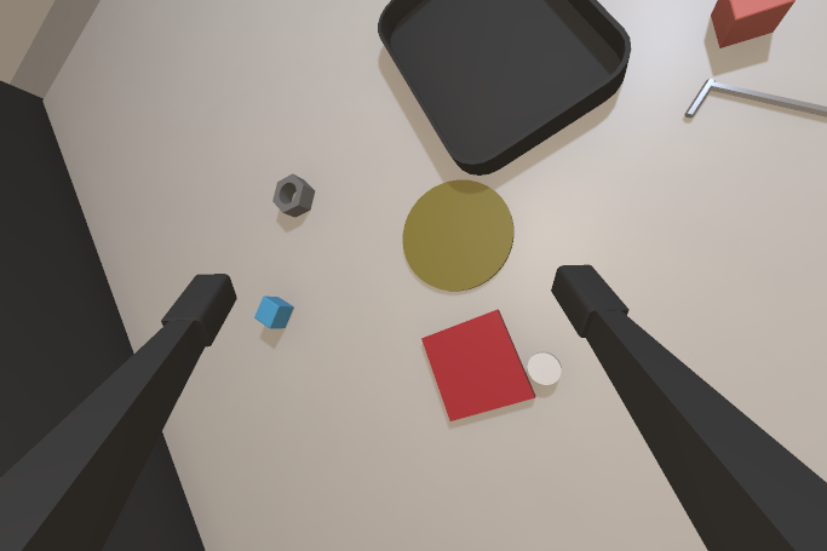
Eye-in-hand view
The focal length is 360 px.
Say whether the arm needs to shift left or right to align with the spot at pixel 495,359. right
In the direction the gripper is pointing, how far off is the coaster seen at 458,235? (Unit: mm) 184 mm
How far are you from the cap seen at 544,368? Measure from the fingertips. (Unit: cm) 20.0 cm
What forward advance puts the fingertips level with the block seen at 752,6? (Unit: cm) 18.5 cm
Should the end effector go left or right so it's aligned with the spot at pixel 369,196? left
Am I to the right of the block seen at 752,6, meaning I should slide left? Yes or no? no
